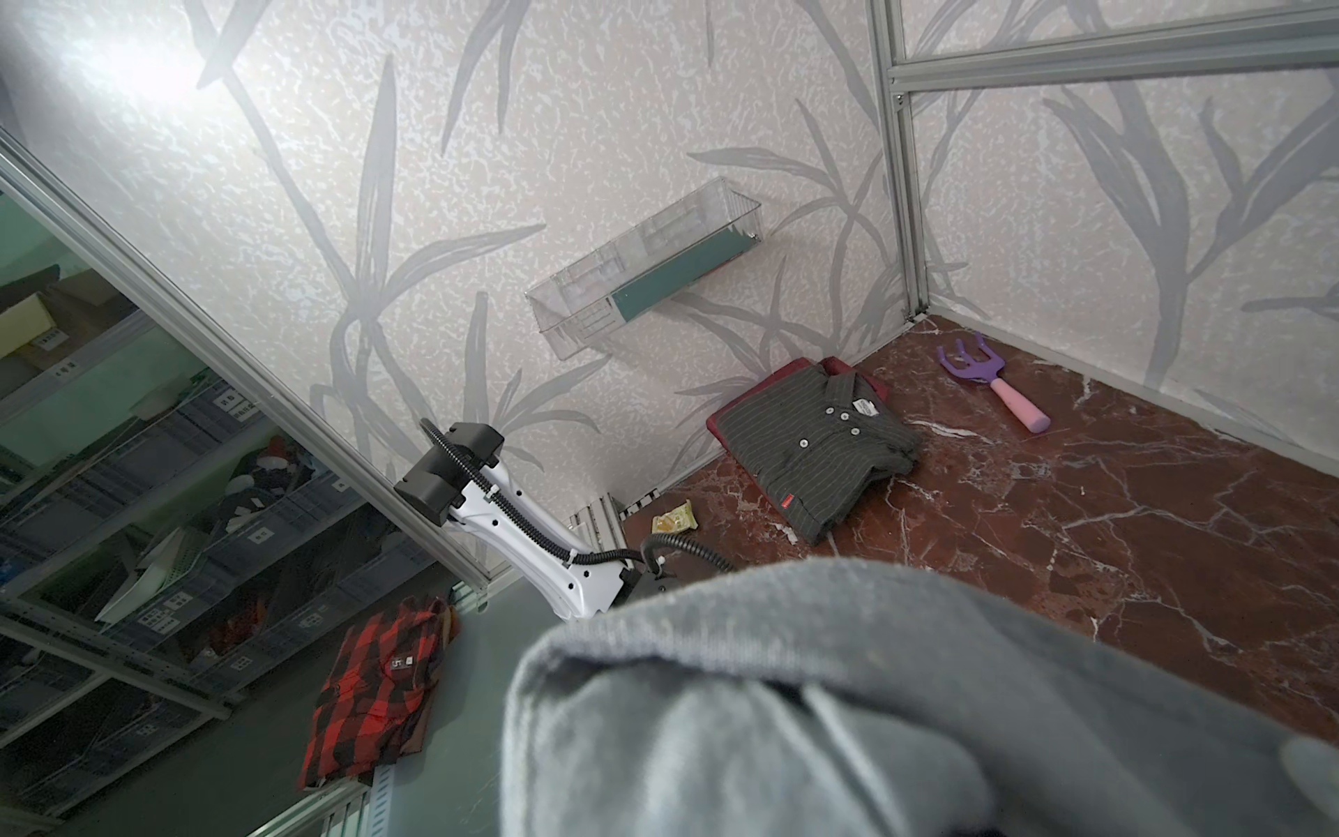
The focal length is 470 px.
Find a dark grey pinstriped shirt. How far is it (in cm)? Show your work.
Position in the image: (797, 431)
Endpoints: (760, 485), (876, 396)
Size in the image = sqrt((876 - 760)**2 + (485 - 396)**2) = 146 px
Real size ~ 23.6 cm
Distance from the camera = focal length * real size / size in the image = 470 * 23.6 / 146 = 76.0 cm
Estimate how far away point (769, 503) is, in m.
0.767
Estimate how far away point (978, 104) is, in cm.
65.0
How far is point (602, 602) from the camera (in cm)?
46.6
